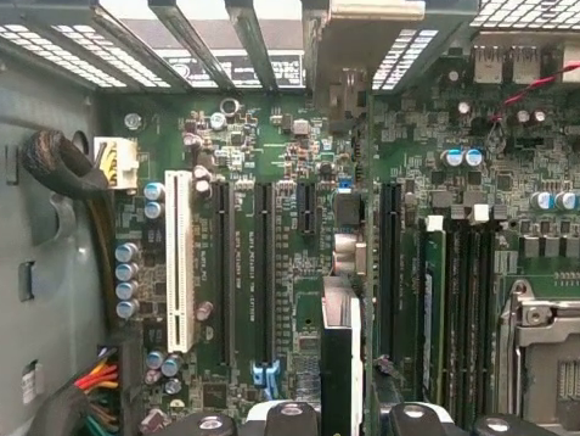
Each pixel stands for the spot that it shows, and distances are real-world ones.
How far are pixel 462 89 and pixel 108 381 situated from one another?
0.700 ft

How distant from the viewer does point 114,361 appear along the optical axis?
0.222 meters

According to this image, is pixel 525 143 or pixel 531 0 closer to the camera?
pixel 531 0

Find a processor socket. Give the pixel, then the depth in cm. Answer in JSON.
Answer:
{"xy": [572, 357], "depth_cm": 23.2}

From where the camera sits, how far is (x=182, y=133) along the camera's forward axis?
9.38 inches

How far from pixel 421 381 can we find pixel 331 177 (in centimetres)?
11.2

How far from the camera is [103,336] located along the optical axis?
242 millimetres

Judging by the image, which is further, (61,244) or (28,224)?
(61,244)

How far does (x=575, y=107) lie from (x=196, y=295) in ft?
0.688

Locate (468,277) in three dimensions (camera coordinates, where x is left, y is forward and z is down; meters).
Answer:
(-0.089, 0.232, 0.029)

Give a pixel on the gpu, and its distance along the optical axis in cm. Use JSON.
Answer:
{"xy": [341, 352], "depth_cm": 11.6}

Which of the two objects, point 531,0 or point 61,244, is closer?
point 531,0

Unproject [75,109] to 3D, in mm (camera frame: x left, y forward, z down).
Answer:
(95, 219, -48)

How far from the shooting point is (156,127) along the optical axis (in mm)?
238

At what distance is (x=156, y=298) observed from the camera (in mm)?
242

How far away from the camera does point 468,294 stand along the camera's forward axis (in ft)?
0.761

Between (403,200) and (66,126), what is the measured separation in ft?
0.514

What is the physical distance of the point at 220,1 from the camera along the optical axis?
0.131m

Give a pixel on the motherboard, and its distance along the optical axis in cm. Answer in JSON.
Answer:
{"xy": [299, 169], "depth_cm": 23.6}

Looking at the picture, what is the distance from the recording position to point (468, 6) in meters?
0.125
